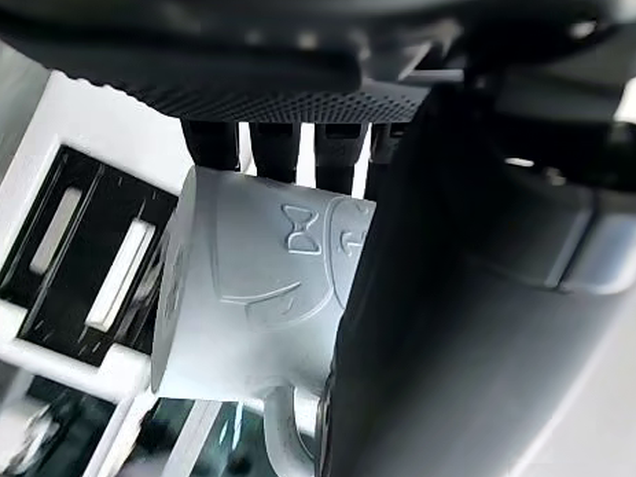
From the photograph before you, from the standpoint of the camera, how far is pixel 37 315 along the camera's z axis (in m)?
1.037

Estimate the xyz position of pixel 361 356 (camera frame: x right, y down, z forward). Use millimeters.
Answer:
(7, 18, 62)

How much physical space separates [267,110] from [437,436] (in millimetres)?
62

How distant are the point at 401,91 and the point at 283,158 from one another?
65mm

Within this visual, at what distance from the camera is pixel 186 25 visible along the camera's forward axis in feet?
0.152

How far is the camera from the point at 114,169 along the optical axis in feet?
3.379

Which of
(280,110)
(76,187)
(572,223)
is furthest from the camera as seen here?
(76,187)

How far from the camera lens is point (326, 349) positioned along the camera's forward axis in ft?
0.367

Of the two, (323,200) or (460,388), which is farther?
(323,200)

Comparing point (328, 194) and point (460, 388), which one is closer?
point (460, 388)

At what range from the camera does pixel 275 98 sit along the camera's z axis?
0.071 metres

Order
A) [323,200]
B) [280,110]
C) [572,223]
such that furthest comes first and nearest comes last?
[323,200] → [280,110] → [572,223]

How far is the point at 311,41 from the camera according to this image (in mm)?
48

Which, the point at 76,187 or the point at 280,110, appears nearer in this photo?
the point at 280,110

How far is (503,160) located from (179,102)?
0.058 meters

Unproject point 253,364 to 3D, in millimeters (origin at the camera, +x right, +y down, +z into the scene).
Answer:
(-17, 34, 109)

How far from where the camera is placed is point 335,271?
4.72 inches

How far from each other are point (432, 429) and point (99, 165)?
114.9cm

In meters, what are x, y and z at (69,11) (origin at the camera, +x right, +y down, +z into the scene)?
(-0.028, -0.026, 0.046)

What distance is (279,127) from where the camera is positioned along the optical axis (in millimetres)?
113

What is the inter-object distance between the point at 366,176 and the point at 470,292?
0.104 meters

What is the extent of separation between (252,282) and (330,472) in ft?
0.177

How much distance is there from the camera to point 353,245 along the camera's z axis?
0.125 m
